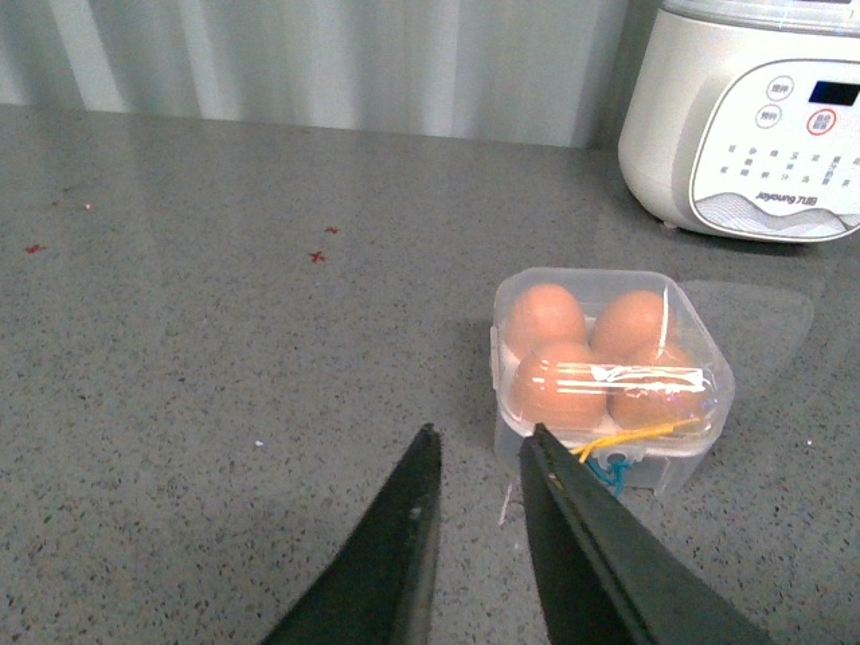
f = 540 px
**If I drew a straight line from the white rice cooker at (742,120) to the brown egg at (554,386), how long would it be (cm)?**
30.5

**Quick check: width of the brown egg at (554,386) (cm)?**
3.7

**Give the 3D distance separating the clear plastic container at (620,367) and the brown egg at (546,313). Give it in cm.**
5.1

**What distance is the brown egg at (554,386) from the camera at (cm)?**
22.5

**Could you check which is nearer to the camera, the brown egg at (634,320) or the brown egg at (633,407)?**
brown egg at (633,407)

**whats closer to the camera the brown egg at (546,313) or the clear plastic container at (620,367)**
clear plastic container

